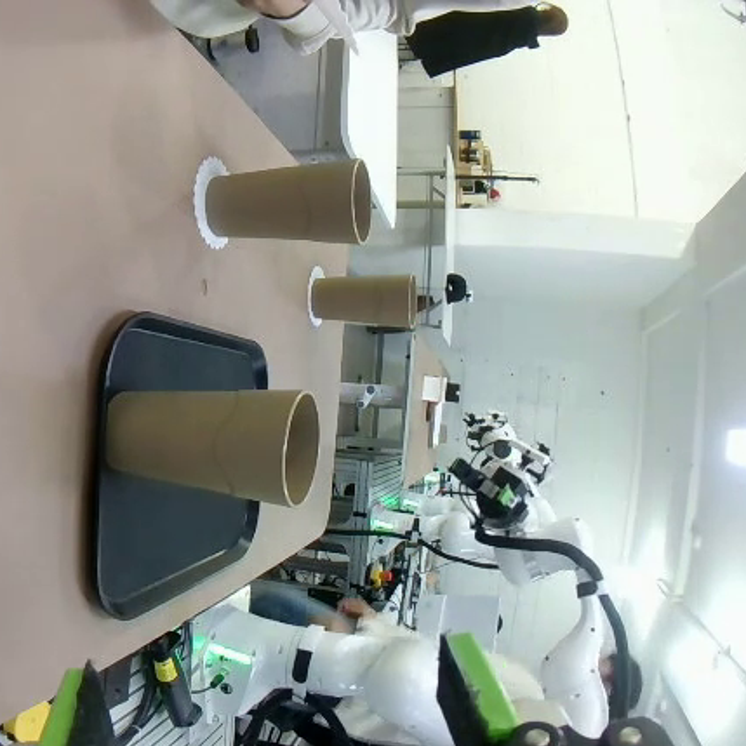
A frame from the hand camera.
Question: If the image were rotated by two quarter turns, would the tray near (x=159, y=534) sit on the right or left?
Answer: right

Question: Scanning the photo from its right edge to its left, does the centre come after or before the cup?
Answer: before

